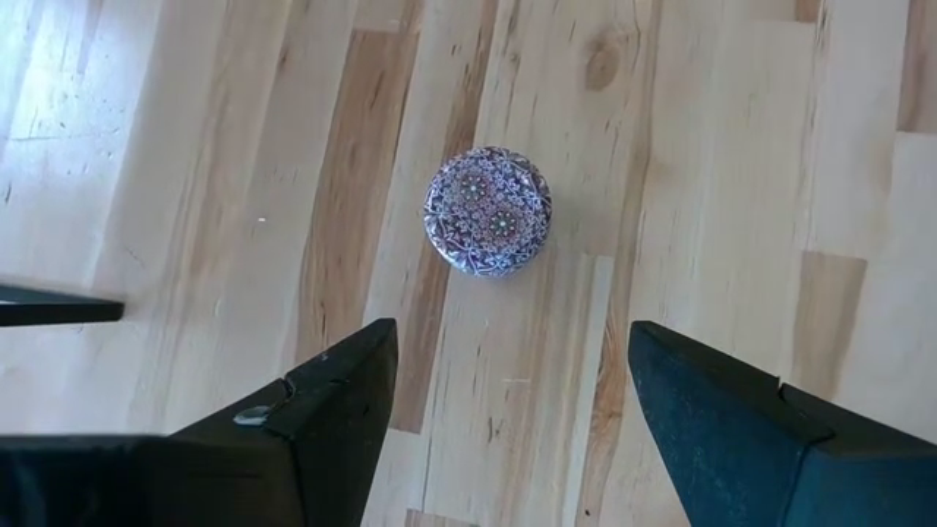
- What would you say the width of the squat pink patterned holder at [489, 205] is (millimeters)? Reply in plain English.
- Side to side, the width of the squat pink patterned holder at [489, 205] is about 60 millimeters.
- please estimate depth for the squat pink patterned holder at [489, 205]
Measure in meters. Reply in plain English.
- From the lens, the squat pink patterned holder at [489, 205] is about 0.228 meters away.
